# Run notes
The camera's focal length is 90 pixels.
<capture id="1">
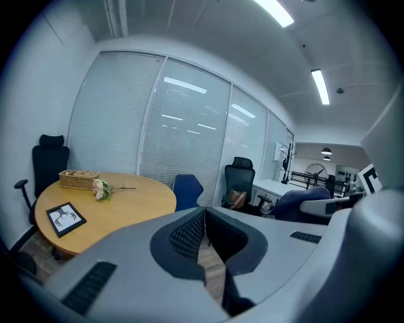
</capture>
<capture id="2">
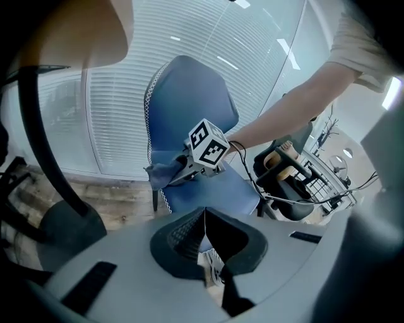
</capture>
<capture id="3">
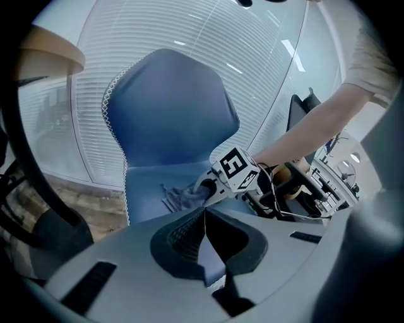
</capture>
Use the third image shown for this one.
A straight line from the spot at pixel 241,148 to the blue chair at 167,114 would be 0.21 meters long.
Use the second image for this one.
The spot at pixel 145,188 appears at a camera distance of 0.63 meters.
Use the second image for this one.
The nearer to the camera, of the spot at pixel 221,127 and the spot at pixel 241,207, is the spot at pixel 241,207.
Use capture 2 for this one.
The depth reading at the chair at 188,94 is 0.29 meters.
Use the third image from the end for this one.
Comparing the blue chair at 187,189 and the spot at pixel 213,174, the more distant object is the spot at pixel 213,174.
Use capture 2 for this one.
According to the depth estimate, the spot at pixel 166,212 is 0.57 meters from the camera.
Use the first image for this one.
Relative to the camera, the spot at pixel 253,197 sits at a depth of 1.86 meters.
